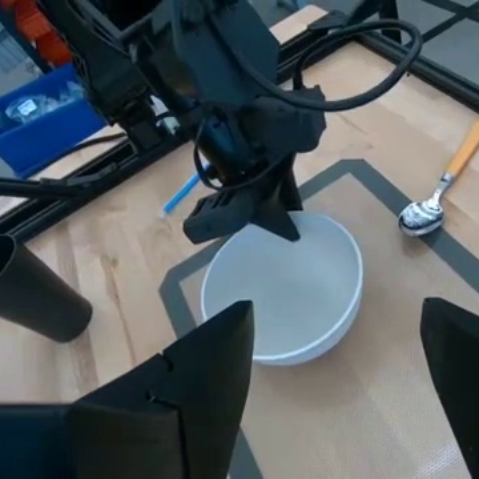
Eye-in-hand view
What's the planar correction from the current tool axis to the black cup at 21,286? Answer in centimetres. Left by 28.6 centimetres; down by 13.8 centimetres.
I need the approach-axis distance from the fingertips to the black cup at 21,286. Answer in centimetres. Around 29.3 centimetres.
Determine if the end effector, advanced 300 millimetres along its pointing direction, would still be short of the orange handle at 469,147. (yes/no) Yes.
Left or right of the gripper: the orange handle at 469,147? Right.
